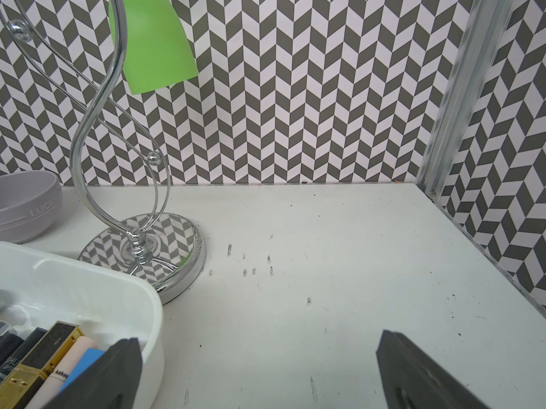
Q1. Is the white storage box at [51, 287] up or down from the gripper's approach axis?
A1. Go down.

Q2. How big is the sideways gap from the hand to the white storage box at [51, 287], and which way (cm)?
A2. Just about 19.7 cm to the left.

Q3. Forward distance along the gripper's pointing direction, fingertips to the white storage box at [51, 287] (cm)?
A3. Something like 12.8 cm.

